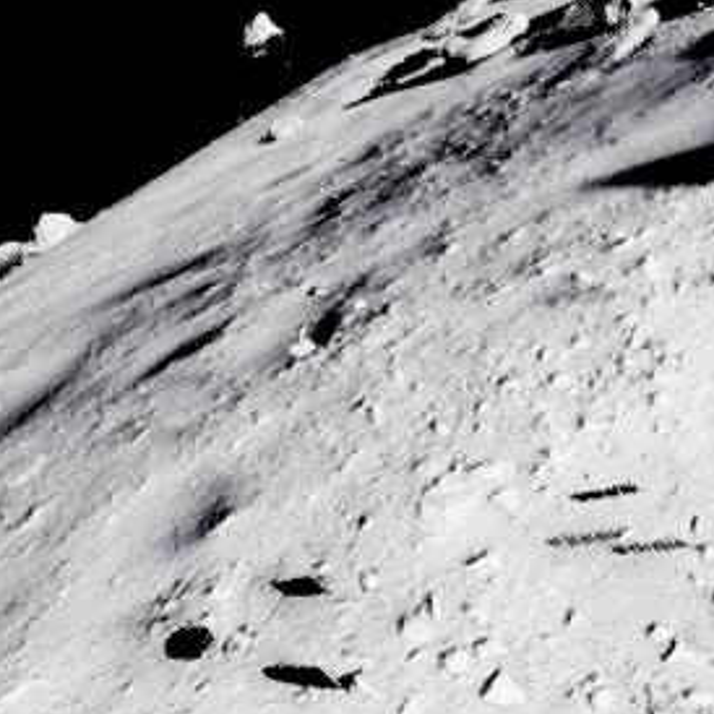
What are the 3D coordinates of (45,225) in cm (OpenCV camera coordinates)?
(-424, -178, 1095)

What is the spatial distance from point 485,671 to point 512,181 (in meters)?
3.62

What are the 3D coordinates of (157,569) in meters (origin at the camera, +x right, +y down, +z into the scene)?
(-0.61, 0.64, 2.47)

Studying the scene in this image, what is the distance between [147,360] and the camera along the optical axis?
4747 mm

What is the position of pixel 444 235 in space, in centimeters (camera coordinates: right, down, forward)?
(45, -64, 450)

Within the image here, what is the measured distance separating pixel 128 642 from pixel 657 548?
4.50 feet

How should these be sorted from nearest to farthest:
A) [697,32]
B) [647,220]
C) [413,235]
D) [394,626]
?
[394,626] < [647,220] < [413,235] < [697,32]

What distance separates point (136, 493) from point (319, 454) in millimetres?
777

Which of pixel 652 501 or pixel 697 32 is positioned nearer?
pixel 652 501

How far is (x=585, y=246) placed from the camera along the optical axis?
352 centimetres

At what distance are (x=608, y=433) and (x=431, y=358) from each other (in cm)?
85

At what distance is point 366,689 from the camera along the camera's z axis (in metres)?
1.67

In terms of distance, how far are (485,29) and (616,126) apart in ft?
17.1

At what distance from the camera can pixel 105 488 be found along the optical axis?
3224 millimetres

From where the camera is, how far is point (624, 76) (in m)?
6.19

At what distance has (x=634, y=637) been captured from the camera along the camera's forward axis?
1.82 metres

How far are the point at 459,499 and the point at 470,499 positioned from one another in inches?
1.1

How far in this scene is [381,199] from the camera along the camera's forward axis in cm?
597

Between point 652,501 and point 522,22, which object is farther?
point 522,22

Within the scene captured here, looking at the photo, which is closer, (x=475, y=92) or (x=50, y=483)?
(x=50, y=483)

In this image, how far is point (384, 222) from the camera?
17.5 feet

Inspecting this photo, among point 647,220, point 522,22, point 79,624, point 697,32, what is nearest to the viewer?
point 79,624

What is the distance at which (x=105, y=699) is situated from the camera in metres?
2.04
